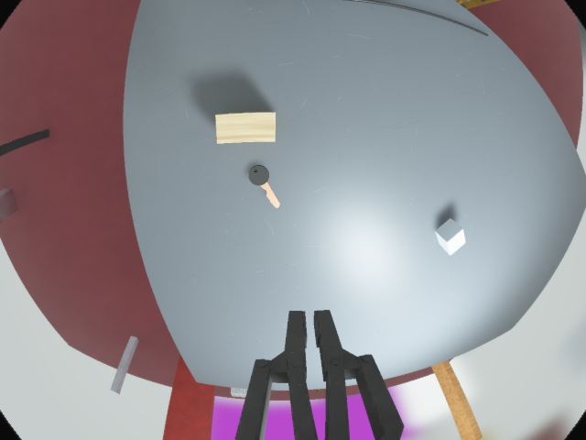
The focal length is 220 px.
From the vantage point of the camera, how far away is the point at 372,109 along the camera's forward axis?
7.87 inches

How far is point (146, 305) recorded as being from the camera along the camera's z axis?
5.341ft

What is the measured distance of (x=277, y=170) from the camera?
227mm

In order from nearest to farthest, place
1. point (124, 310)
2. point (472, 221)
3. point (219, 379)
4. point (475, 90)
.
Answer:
point (475, 90) < point (472, 221) < point (219, 379) < point (124, 310)

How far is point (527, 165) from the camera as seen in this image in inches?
9.30

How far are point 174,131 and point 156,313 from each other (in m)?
2.152

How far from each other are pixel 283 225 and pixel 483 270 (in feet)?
1.567

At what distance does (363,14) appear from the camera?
5.75 inches

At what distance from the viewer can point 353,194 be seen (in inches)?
9.70

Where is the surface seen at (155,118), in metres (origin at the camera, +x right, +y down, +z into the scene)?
(-0.150, -0.110, 0.185)

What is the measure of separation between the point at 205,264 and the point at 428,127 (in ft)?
1.112

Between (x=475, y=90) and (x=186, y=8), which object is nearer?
(x=186, y=8)

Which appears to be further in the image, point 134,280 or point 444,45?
point 134,280

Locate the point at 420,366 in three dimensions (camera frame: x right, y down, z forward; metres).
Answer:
(0.491, 0.561, 0.600)

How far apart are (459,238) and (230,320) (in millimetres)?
394

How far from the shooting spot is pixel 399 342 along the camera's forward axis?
44.7 cm

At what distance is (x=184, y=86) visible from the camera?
0.570 ft
